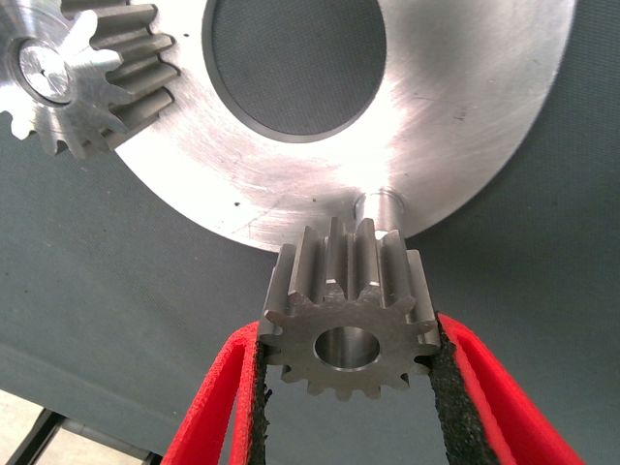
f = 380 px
Q: So how far away from us is the surface at <140, 414> in this picture?
A: 24.3 centimetres.
Q: In this picture, how far from the camera is the bare pin @ <380, 203>?
A: 11.8 centimetres.
Q: Has the carrier disc @ <465, 126> got more than 20 centimetres of space between it and the camera?
A: Nope.
Q: Where along the depth axis is the surface at <324, 146>, counting from the camera?
A: 11.9 centimetres.
Q: How far into the scene is the surface at <308, 279>, counting from the camera?
A: 8.1 centimetres.
Q: For this image, is the surface at <419, 237> less than 26 centimetres away from the camera?
A: Yep.
